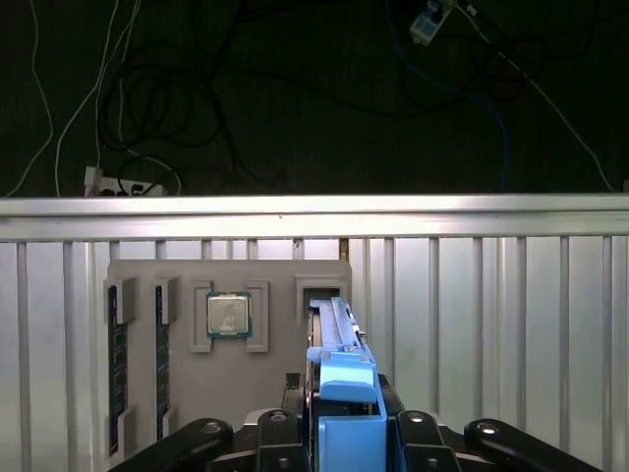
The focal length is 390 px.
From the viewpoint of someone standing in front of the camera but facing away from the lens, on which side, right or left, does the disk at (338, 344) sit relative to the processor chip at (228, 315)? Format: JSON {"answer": "right"}
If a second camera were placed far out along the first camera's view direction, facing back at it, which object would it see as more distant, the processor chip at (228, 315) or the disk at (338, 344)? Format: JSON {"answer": "the disk"}
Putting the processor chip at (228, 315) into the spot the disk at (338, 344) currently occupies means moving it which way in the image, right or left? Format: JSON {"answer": "right"}
